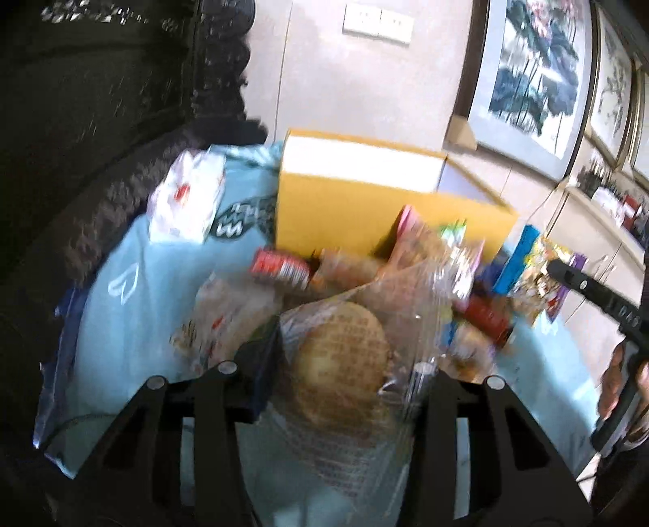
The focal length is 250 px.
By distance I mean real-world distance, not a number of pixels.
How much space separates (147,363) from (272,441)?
0.127m

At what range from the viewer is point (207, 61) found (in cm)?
36.6

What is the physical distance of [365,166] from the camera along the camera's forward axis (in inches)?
17.65

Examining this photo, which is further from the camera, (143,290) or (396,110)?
(396,110)

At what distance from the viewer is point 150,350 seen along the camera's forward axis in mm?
176

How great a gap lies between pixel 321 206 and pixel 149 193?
25.8cm

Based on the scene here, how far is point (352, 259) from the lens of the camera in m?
0.217

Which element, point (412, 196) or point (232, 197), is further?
point (232, 197)

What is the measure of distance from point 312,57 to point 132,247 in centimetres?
55.3

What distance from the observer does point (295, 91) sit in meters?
0.510

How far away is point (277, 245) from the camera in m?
0.281

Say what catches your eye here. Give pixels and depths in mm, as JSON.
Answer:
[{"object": "white plastic bag", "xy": [189, 199], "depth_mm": 301}, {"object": "round waffle cake", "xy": [341, 361], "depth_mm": 84}]

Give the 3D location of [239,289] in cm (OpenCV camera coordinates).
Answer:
(-7.2, 2.7, 20.3)

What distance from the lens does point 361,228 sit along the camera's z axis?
27.0cm

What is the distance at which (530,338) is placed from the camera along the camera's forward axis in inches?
9.83

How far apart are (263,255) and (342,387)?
203 millimetres

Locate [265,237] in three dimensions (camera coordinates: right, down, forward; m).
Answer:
(-0.079, -0.029, 0.337)

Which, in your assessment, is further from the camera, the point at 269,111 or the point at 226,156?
the point at 269,111
